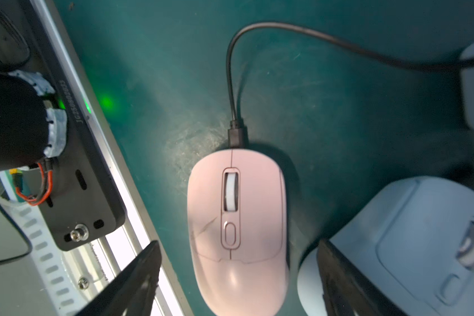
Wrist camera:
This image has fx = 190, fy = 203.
Determine the displacement, expressed in the gripper frame, that brings the fingertips to the pale blue mouse located at (417, 236).
3.4 in right, 0.5 in up, 0.0 in forward

Along the viewing direction, how far away is the pink mouse located at (237, 236)?
~3.9 in

